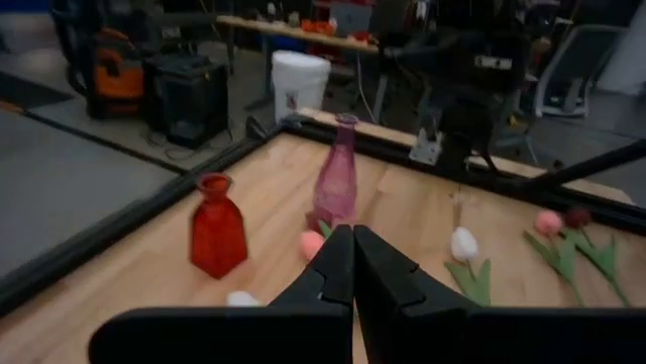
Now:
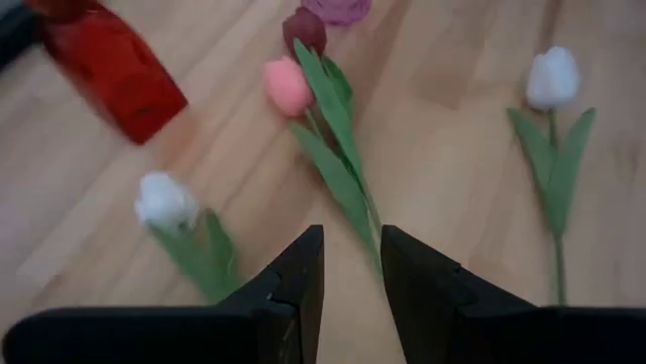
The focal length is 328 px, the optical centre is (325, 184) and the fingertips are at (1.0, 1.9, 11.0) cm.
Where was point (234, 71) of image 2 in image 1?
[277, 239]
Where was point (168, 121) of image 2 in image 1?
[235, 267]
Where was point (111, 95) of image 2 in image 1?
[218, 244]
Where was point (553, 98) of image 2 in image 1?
[466, 254]
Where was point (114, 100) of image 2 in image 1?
[218, 247]
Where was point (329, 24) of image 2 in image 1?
[334, 216]
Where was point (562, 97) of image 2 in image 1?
[471, 253]
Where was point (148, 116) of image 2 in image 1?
[229, 261]
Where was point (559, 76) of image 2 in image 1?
[466, 242]
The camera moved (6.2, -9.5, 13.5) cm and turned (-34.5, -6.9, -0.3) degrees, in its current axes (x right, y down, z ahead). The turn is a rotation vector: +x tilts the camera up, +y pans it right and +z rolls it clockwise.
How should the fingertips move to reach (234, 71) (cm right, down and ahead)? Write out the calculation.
Match in image 1: (277, 239)
Lens distortion: small
Without the rotation = (277, 239) rotated by (34.5, 6.9, 0.3) degrees = (316, 31)
Shift in x = 316 − 234 = 82 px
Pixels from centre = 316 − 325 = -9 px
Depth = (focal length × move right − pixels from centre × move ahead) ÷ shift = (328 × 6.2 − (-9) × 13.5) ÷ 82 = (2033.6 − (-121.5)) ÷ 82 = 2155.1 ÷ 82 = 26.3 cm
Right of the camera = (x − centre x) × depth ÷ focal length = (234 − 325) × 26.3 ÷ 328 = -7.3 cm
Down from the camera = (y − centre y) × depth ÷ focal length = (71 − 184) × 26.3 ÷ 328 = -9.1 cm
From the fingertips = (right, down, depth) − fingertips = (-7.3, -9.1, 26.3) − (1.0, 1.9, 11.0) = (-8.3, -11.0, 15.3) cm
Between the fingers? no
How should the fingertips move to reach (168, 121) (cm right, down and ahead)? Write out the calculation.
Match in image 1: (235, 267)
Lens distortion: small
Without the rotation = (235, 267) rotated by (34.5, 6.9, 0.3) degrees = (275, 62)
Shift in x = 275 − 168 = 107 px
Pixels from centre = 275 − 325 = -50 px
Depth = (focal length × move right − pixels from centre × move ahead) ÷ shift = (328 × 6.2 − (-50) × 13.5) ÷ 107 = (2033.6 − (-675)) ÷ 107 = 2708.6 ÷ 107 = 25.3 cm
Right of the camera ≈ -12.2 cm
Down from the camera ≈ -4.9 cm
From the fingertips = (right, down, depth) − fingertips = (-12.2, -4.9, 25.3) − (1.0, 1.9, 11.0) = (-13.2, -6.8, 14.3) cm
Between the fingers? no
